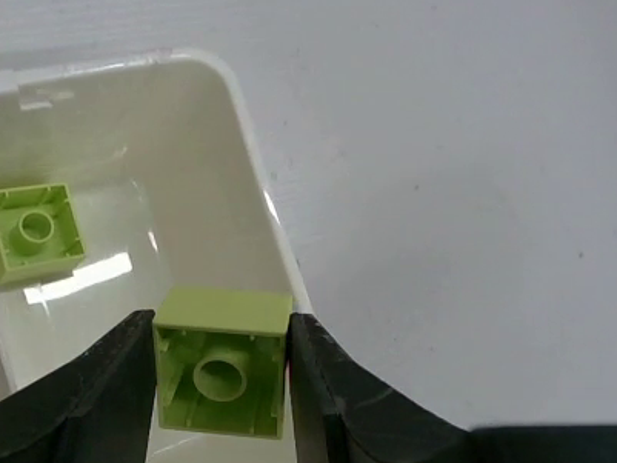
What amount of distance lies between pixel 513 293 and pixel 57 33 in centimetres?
27.0

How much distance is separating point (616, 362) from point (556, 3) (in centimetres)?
23.4

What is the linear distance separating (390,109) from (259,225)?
169 mm

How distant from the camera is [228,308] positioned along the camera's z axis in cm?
13.9

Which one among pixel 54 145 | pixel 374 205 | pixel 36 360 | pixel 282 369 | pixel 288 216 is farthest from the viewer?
pixel 374 205

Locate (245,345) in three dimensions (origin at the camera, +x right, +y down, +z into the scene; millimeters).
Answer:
(-15, 26, 137)

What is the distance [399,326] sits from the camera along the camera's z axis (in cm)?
30.7

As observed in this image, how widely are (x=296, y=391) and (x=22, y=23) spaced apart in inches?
8.55

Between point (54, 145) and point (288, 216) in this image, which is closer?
point (54, 145)

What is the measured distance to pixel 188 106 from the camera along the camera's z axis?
0.203m

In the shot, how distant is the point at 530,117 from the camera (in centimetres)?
38.2

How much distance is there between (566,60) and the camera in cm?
40.9

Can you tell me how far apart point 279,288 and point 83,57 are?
15.2 centimetres

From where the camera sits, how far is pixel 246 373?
0.452 feet

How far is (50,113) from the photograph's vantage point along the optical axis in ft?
0.589

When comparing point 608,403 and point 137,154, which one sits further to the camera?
point 608,403

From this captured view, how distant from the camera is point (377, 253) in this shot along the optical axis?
311 mm

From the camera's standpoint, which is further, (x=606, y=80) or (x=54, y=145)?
(x=606, y=80)

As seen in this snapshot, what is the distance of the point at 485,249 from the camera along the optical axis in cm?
34.3

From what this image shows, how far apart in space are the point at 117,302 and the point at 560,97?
0.305 meters

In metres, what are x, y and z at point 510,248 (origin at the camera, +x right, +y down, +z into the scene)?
(0.113, 0.010, 0.351)

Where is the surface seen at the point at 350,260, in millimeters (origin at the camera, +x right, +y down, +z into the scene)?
(20, 15, 302)

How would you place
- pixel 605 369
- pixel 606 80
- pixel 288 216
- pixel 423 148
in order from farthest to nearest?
pixel 606 80, pixel 605 369, pixel 423 148, pixel 288 216
